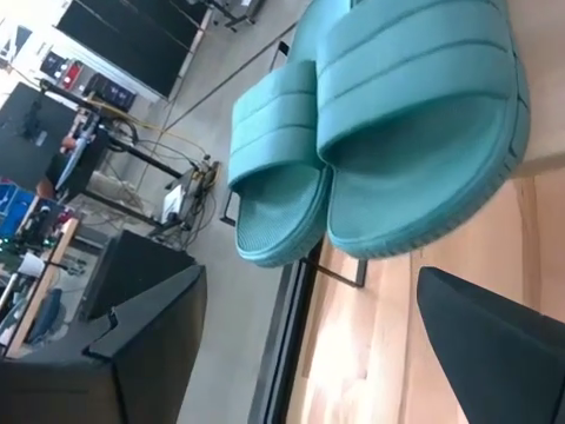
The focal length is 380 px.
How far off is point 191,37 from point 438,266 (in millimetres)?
5407

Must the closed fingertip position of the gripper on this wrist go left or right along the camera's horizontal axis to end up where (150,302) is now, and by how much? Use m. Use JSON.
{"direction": "left", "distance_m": 0.037}

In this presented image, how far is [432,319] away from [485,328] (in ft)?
0.071

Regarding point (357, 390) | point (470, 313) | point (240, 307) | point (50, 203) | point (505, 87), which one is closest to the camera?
point (470, 313)

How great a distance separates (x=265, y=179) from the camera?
28.4 centimetres

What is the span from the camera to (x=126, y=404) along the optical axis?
2.44 inches

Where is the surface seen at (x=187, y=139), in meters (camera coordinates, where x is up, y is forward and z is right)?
(0.759, 3.993, -0.994)

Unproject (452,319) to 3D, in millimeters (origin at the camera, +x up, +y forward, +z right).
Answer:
(-25, 89, 40)

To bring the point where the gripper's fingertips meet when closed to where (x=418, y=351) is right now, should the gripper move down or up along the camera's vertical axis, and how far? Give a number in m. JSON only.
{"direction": "down", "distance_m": 0.100}

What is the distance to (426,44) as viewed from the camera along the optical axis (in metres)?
0.175

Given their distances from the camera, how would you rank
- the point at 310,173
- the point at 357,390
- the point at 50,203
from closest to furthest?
the point at 310,173, the point at 357,390, the point at 50,203

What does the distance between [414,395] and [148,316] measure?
30.5 centimetres

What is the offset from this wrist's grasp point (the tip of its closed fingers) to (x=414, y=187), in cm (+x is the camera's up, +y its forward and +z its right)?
(3.1, 6.5, 5.1)

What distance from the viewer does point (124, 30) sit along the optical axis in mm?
4581

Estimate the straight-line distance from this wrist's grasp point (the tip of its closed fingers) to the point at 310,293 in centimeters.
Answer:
36.3

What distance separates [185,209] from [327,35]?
114.20 inches

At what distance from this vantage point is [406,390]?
0.320 meters

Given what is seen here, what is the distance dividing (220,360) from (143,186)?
8.941 ft

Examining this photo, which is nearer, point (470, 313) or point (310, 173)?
point (470, 313)

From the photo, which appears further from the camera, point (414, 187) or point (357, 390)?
point (357, 390)

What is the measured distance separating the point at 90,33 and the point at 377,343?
5.170 meters

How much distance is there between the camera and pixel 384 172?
195mm

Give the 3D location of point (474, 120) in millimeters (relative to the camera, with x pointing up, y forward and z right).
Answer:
(39, 165, 83)

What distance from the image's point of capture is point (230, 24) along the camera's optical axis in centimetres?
429.9

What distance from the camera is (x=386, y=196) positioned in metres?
0.186

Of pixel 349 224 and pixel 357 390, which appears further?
pixel 357 390

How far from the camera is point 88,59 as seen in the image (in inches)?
179.89
